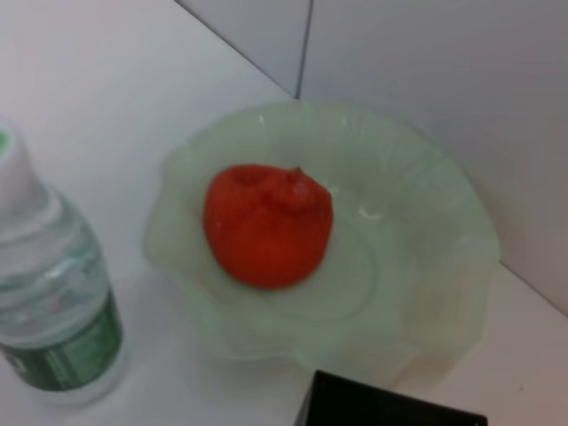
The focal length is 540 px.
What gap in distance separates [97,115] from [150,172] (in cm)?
7.6

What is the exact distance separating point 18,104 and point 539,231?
1.326 ft

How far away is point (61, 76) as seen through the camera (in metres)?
0.465

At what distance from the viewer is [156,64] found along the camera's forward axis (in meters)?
0.489

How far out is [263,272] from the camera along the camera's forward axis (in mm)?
327

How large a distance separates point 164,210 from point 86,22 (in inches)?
10.84

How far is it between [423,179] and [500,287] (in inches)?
3.70

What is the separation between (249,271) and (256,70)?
0.791 ft

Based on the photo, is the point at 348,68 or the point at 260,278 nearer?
the point at 260,278

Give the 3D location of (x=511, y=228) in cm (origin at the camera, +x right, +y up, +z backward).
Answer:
(15.1, -1.0, -36.9)

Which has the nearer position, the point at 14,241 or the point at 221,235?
the point at 14,241

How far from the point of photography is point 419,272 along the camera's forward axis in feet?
1.197

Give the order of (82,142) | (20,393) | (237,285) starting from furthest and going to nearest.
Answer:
(82,142) → (237,285) → (20,393)

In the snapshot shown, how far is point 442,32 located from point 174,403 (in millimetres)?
271

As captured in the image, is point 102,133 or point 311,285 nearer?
point 311,285

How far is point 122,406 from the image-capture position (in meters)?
0.304

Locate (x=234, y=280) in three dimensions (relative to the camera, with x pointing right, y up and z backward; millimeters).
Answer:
(-37, -44, -356)

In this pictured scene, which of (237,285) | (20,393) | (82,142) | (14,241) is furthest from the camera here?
(82,142)

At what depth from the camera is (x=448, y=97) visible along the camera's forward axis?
352 millimetres

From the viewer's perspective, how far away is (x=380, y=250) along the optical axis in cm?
38.3

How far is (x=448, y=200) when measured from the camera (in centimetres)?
36.2

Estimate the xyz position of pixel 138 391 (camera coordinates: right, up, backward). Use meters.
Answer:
(-0.086, -0.102, -0.310)

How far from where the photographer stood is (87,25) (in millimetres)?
511
